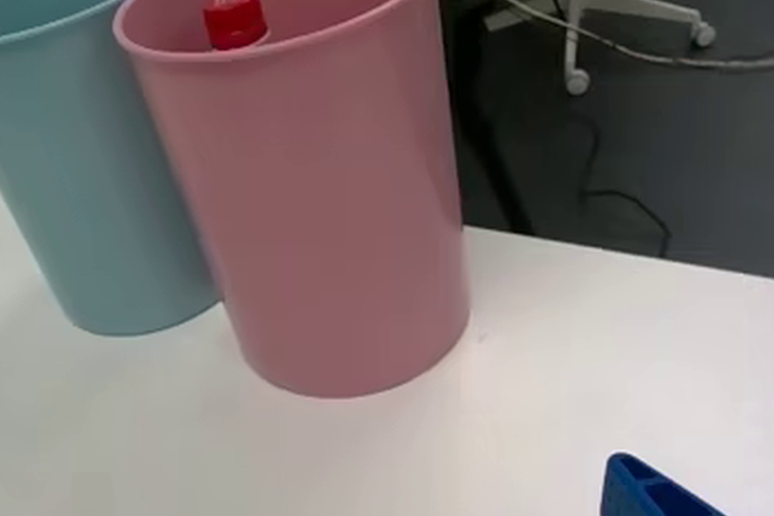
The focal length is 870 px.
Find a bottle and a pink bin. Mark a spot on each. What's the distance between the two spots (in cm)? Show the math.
Bottle: pixel (234, 20), depth ≈ 44.2 cm
Pink bin: pixel (327, 201), depth ≈ 41.5 cm
Difference in the image plane ≈ 10.4 cm
Depth difference = 44.2 − 41.5 = 2.7 cm
Total distance = √(difference in the image plane² + depth difference²) = √(10.4² + 2.7²) = 10.7 cm
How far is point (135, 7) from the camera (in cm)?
45.8
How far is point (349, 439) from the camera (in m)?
0.474
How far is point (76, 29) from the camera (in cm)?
45.8
